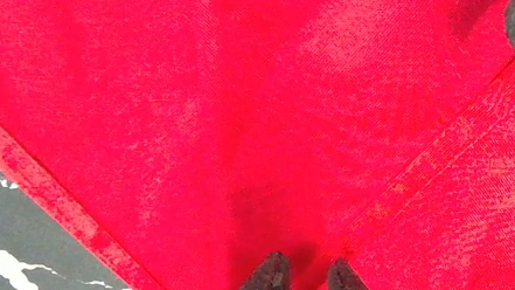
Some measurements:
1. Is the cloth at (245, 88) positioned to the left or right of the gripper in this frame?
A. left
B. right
A. left
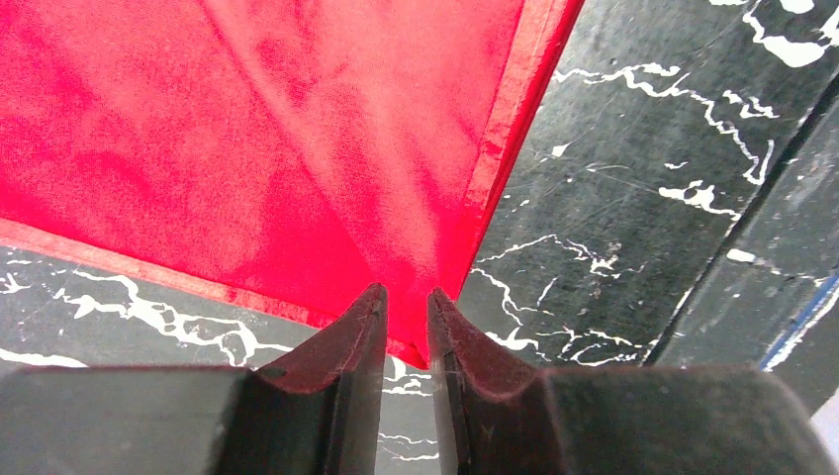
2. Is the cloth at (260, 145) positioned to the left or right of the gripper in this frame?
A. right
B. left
B. left
